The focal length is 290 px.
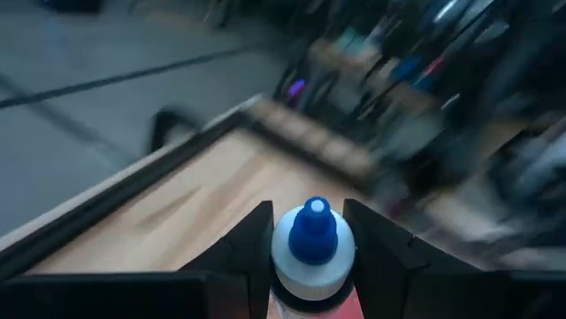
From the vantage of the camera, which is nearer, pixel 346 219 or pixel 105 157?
pixel 346 219

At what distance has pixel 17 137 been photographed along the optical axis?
1.479m

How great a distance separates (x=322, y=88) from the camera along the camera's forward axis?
2.865 m

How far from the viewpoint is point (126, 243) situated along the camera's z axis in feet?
1.013

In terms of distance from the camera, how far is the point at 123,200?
34.5cm

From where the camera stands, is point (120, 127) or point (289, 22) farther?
point (289, 22)

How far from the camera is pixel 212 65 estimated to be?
338.2 centimetres

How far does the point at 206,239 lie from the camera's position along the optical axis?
0.352 metres

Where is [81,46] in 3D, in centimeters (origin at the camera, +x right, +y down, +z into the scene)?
(-181.4, -103.1, 252.7)

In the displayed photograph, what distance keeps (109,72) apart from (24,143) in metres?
1.119

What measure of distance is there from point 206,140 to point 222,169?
6.5 centimetres

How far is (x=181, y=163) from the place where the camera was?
1.447 feet

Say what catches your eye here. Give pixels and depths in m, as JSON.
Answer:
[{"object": "white shoulder", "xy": [285, 257], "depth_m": 0.087}, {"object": "small bottle", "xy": [311, 252], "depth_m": 0.083}]

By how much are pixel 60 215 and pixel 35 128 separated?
5.712 ft

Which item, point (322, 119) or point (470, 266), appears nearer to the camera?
point (470, 266)

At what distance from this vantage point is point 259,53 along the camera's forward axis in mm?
4514

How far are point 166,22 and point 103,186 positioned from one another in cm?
436.2

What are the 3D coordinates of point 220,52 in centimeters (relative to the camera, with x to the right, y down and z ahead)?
(-86.5, -147.0, 383.8)
